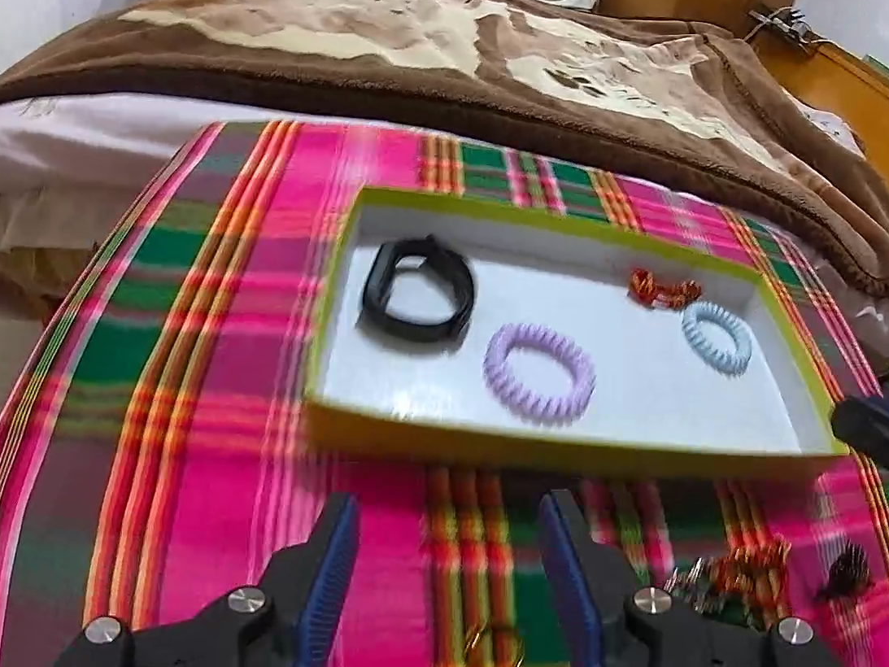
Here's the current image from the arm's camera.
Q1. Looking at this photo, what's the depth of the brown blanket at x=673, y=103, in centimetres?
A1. 93.3

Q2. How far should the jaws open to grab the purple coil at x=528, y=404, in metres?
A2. 0.054

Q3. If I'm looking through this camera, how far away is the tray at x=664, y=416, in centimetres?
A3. 24.0

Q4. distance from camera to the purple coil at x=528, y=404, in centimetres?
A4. 22.0

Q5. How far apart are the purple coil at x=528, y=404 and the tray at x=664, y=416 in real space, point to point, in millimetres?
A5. 79

